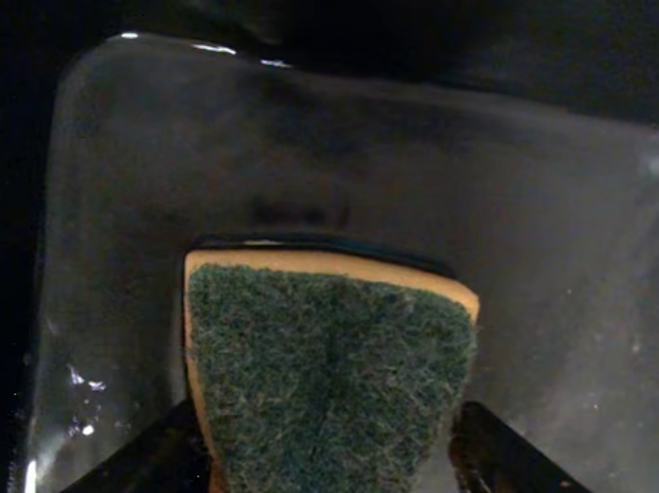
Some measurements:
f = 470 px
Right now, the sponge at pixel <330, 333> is 1 in from the gripper tips.
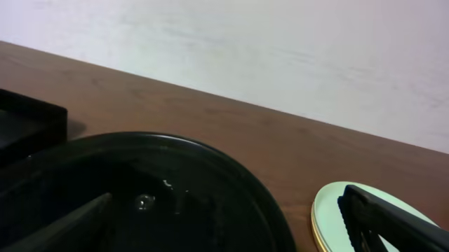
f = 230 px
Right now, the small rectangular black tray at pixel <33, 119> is 17 in from the gripper tips.
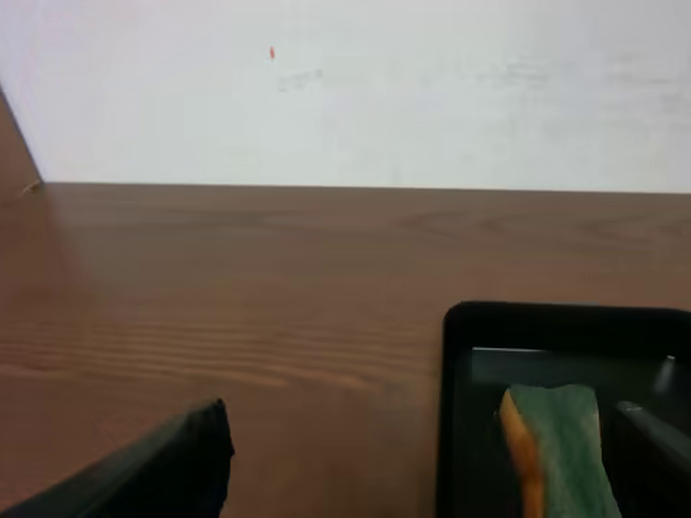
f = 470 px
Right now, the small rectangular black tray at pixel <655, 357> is 12 in from the gripper tips.
